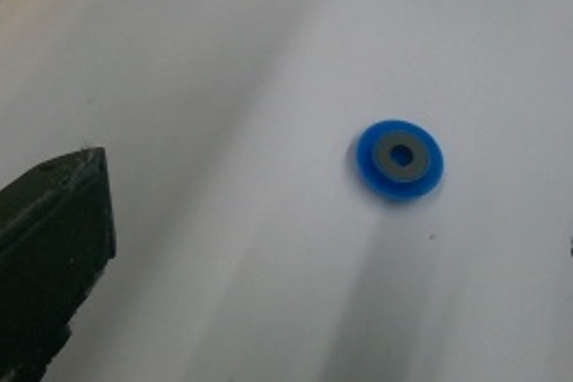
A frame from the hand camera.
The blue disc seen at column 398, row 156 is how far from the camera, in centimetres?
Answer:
16.0 centimetres.
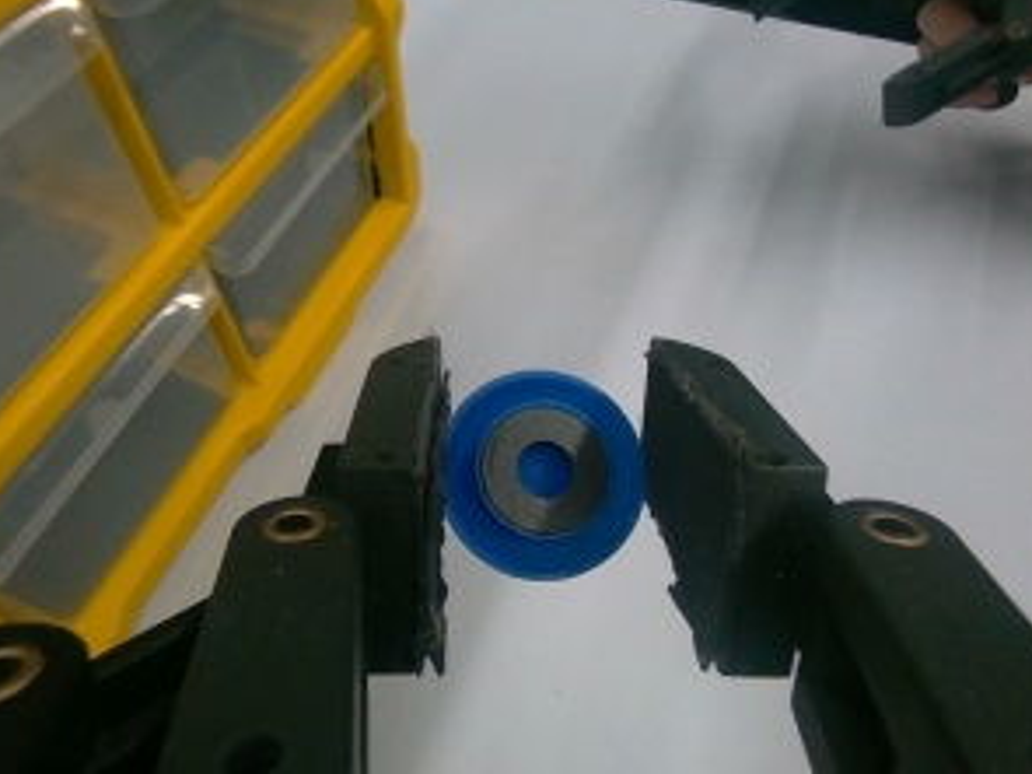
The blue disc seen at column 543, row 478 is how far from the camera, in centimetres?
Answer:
8.8 centimetres.
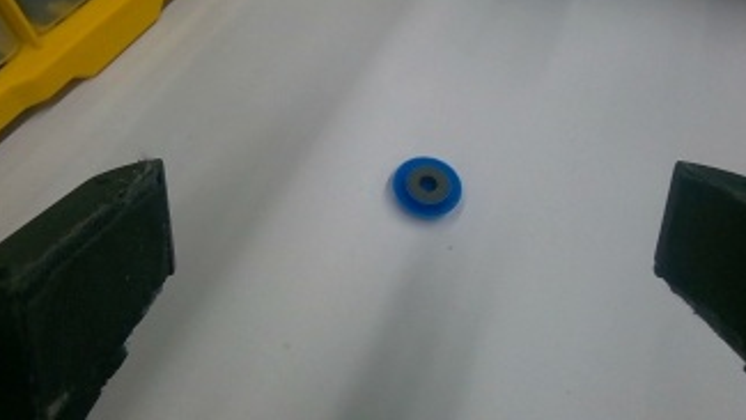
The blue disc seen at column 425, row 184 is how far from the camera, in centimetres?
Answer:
21.5 centimetres.
